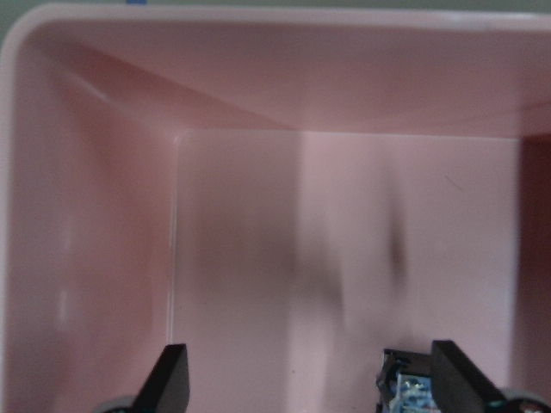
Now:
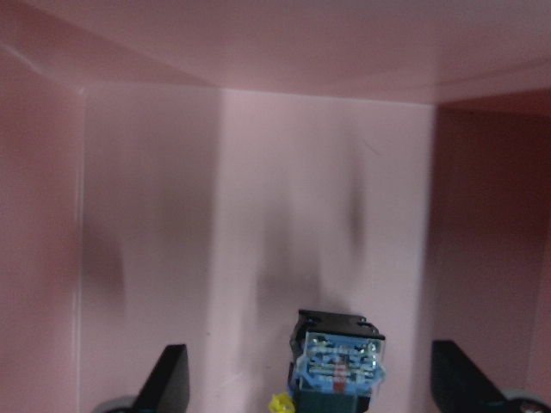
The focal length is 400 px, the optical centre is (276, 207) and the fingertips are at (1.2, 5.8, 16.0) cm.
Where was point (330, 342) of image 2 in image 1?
[423, 385]
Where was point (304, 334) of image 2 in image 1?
[394, 375]
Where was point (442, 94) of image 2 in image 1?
[525, 127]
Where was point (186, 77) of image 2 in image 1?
[269, 122]
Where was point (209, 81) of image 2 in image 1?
[290, 125]
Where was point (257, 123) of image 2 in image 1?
[336, 163]
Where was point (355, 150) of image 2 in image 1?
[438, 186]
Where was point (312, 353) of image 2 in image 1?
[405, 396]
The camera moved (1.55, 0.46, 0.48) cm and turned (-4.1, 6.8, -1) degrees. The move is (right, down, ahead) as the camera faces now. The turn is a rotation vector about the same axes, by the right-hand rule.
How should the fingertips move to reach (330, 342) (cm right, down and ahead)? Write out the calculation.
In image 1: (423, 385)
Lens distortion: small
Corrected for the turn = (423, 385) rotated by (4.1, -6.8, 1) degrees = (365, 348)
Disparity in x = 365 - 330 = 35 px
Pixels from centre = 365 - 276 = 89 px
Depth = (focal length · move right - pixels from centre · move ahead) / disparity = (400 · 1.55 - 89 · 0.48) / 35 = (620 - 42.72) / 35 = 577.28 / 35 = 16.5 cm
Right of the camera = (x - centre x) · depth / focal length = (330 - 276) · 16.5 / 400 = 2.2 cm
Down from the camera = (y - centre y) · depth / focal length = (342 - 207) · 16.5 / 400 = 5.6 cm
From the fingertips = (right, down, depth) - fingertips = (2.2, 5.6, 16.5) - (1.2, 5.8, 16.0) = (1.0, -0.2, 0.5) cm
If I closed now, would that point be between the fingertips? yes
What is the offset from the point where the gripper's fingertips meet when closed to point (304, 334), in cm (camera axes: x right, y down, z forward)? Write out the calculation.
In image 1: (394, 375)
Lens distortion: small
Corrected for the turn = (394, 375) rotated by (4.1, -6.8, 1) degrees = (339, 340)
Disparity in x = 339 - 304 = 35 px
Pixels from centre = 339 - 276 = 63 px
Depth = (focal length · move right - pixels from centre · move ahead) / disparity = (400 · 1.55 - 63 · 0.48) / 35 = (620 - 30.24) / 35 = 589.76 / 35 = 16.9 cm
Right of the camera = (x - centre x) · depth / focal length = (304 - 276) · 16.9 / 400 = 1.2 cm
Down from the camera = (y - centre y) · depth / focal length = (334 - 207) · 16.9 / 400 = 5.4 cm
From the fingertips = (right, down, depth) - fingertips = (1.2, 5.4, 16.9) - (1.2, 5.8, 16.0) = (0.0, -0.4, 0.9) cm
If I closed now, would that point be between the fingertips? maybe
